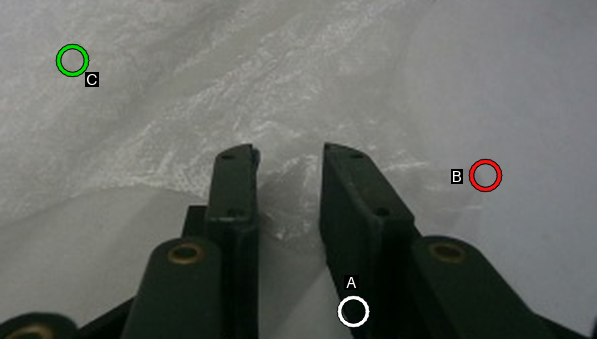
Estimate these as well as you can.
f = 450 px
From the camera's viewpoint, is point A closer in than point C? Yes.
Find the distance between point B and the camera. ~101 mm.
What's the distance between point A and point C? ~87 mm.
